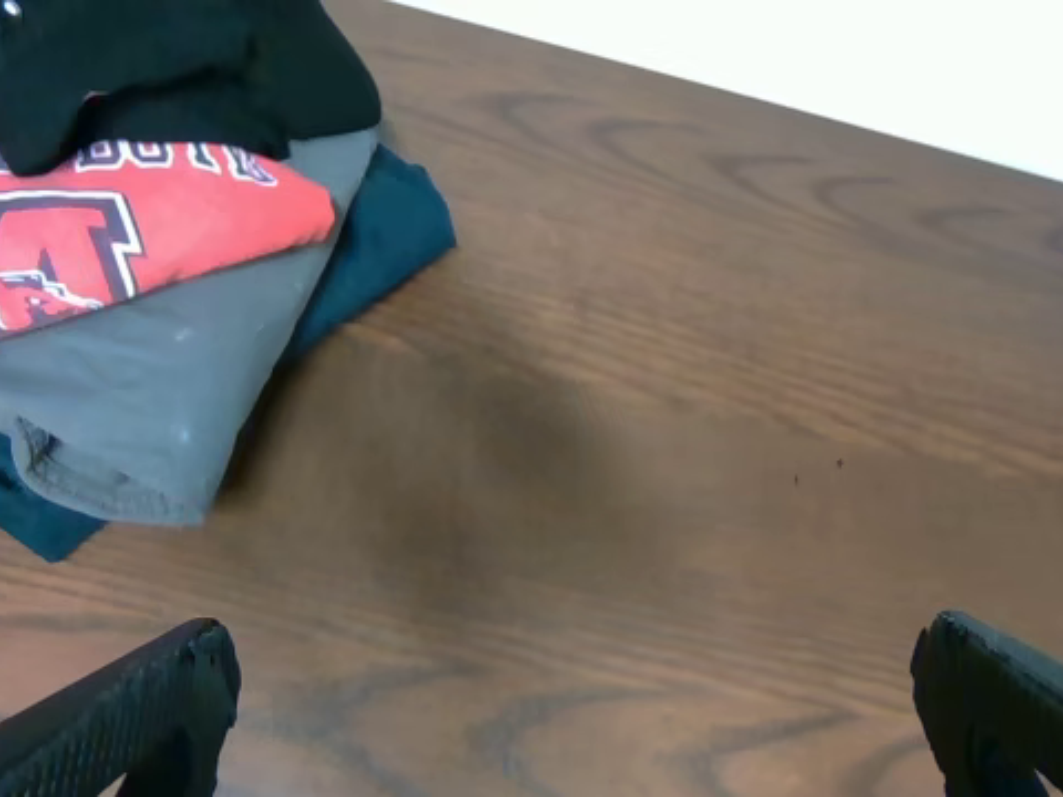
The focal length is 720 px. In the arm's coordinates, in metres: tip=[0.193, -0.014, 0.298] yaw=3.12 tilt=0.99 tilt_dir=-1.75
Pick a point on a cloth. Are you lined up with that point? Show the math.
Cloth: pixel (69, 74)
Spot straight below the gripper: (425, 761)
Gap right in the picture ≈ -0.180 m
Gap up in the picture ≈ 0.238 m
Picture right, in the arm's axes = (cos(yaw), sin(yaw)) = (cos(3.12), sin(3.12)) = (-1.000, 0.022)
Picture up, in the arm's axes = (-sin(yaw), cos(yaw)) = (-0.022, -1.000)
Move = gap right × picture right + gap up × picture up = -0.180 × (-1.000, 0.022) + 0.238 × (-0.022, -1.000) = (0.175, -0.242) m
Target = tip + move = (0.193, -0.014) + (0.175, -0.242) = (0.368, -0.256) m
Length of the move = √(0.175² + (-0.242)²) = 0.299 m
Lined up (within 0.02 m)? 0.299 ≥ 0.02, so no
